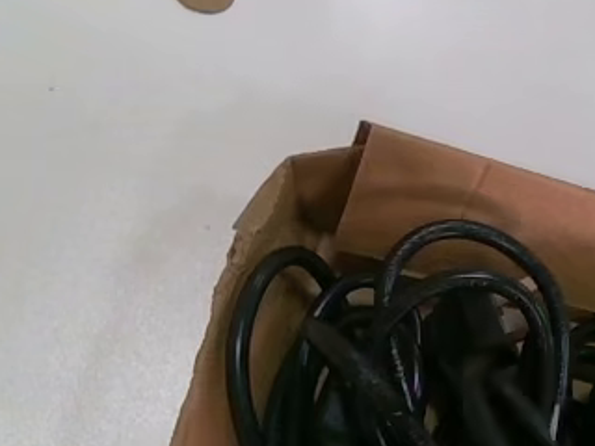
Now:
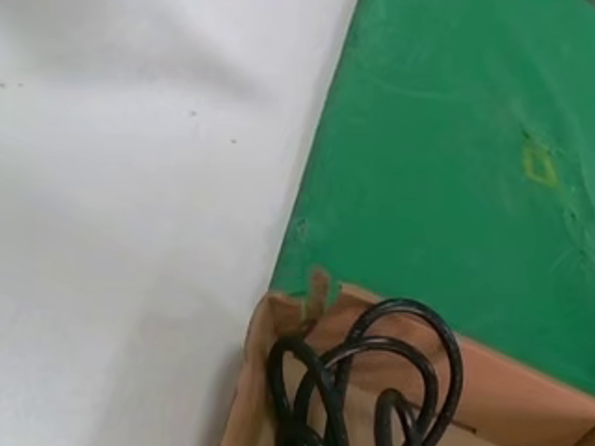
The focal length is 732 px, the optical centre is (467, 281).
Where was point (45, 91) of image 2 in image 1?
out of view
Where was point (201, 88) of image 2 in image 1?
out of view
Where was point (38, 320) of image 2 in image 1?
out of view
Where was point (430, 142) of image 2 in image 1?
out of view
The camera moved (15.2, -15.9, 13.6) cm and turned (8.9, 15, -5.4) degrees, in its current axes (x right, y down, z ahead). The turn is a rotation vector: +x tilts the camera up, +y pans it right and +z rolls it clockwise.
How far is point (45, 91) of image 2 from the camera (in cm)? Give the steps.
In image 1: out of view, so can't triangulate
Depth ≈ 36.6 cm
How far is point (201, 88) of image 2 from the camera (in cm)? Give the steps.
In image 1: out of view, so can't triangulate
Depth ≈ 42.4 cm
